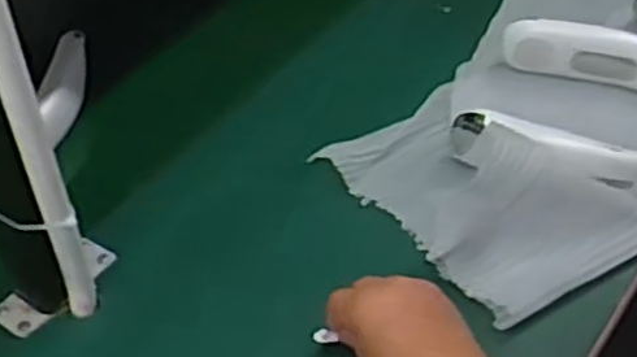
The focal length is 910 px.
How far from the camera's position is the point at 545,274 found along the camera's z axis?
67.2cm

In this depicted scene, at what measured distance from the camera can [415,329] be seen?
557mm

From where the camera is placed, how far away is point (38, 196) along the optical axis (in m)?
0.625

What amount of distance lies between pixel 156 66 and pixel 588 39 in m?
0.429

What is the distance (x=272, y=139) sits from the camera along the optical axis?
0.833m

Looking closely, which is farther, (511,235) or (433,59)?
(433,59)

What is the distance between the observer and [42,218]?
2.092 feet

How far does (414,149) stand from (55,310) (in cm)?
33.5

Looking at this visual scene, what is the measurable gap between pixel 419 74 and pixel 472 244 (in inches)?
9.26

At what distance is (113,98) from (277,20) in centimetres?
19.1

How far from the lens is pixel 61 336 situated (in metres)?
0.691

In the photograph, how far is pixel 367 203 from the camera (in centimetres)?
77.2

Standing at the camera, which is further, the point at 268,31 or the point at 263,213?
the point at 268,31

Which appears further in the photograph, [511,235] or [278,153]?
[278,153]

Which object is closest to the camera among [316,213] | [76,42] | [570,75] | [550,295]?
[550,295]

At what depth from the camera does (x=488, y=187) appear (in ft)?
2.288

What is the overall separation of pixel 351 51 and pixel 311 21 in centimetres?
6.9

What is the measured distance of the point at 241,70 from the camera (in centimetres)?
92.1

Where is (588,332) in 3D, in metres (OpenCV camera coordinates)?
(0.191, 0.110, 0.652)

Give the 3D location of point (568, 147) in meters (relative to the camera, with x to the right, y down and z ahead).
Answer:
(0.186, -0.023, 0.688)

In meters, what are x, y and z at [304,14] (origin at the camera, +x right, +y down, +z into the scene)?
(-0.015, -0.174, 0.977)

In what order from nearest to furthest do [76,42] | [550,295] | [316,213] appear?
[550,295], [316,213], [76,42]

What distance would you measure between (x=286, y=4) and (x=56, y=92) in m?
0.272
